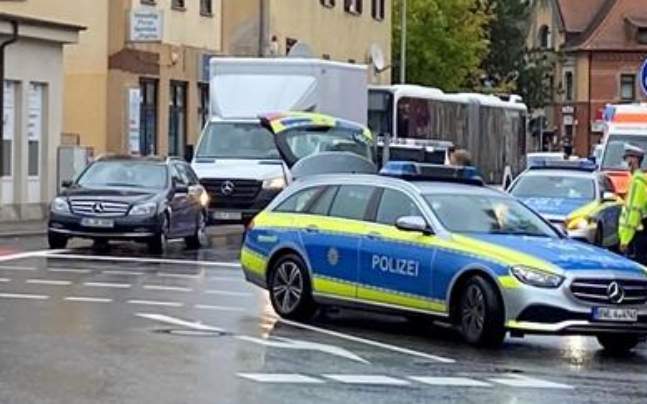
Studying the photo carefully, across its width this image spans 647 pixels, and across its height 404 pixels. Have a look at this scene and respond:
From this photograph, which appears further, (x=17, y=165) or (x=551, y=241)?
(x=17, y=165)

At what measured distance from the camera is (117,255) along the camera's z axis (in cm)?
3376

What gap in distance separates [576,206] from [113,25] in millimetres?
20832

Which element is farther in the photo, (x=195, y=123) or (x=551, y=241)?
(x=195, y=123)

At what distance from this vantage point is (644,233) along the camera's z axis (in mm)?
27487

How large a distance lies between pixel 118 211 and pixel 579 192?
7067 mm

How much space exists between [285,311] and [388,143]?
28224 mm

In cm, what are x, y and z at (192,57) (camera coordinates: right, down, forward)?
(-333, -366, 5600)

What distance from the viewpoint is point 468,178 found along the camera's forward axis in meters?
22.7

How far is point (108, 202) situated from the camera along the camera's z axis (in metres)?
34.2

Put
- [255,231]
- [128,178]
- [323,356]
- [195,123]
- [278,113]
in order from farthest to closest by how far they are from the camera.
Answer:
[195,123] → [278,113] → [128,178] → [255,231] → [323,356]

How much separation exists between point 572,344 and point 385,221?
215 centimetres

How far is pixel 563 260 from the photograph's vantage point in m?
20.0

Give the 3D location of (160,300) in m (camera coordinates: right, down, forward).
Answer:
(-1.82, 1.10, 24.79)

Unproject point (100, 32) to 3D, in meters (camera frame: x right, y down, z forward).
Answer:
(-5.19, -3.95, 51.50)

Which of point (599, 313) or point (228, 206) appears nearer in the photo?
point (599, 313)

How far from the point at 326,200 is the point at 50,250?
12.9 meters

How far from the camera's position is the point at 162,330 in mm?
20884

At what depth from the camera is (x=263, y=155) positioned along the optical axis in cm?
4239

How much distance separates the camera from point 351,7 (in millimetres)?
70941

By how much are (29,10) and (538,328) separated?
110 ft

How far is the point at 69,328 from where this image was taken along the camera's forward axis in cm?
2074

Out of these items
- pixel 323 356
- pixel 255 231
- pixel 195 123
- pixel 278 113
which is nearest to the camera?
pixel 323 356
